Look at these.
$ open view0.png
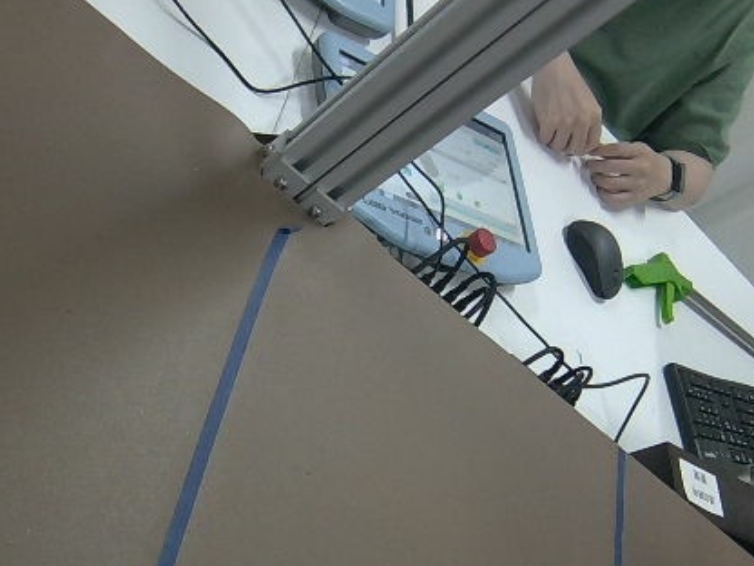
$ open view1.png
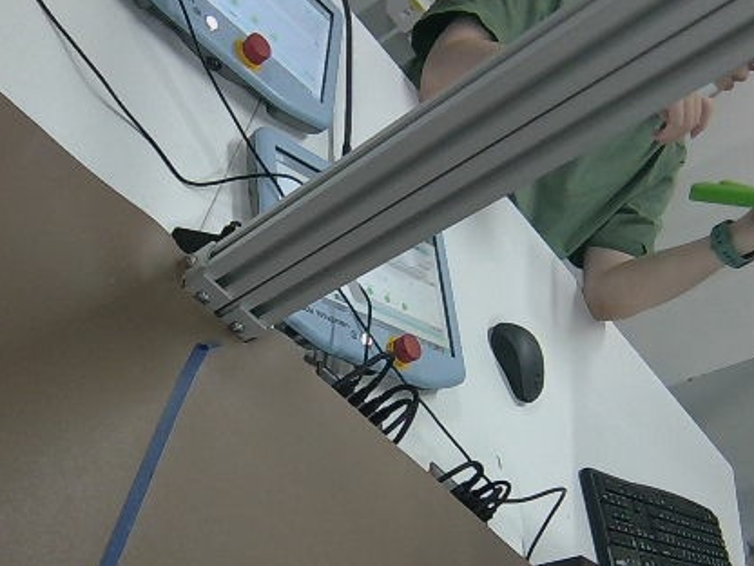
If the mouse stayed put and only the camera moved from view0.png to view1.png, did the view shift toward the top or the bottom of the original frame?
The top
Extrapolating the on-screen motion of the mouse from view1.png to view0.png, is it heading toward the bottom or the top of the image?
The top
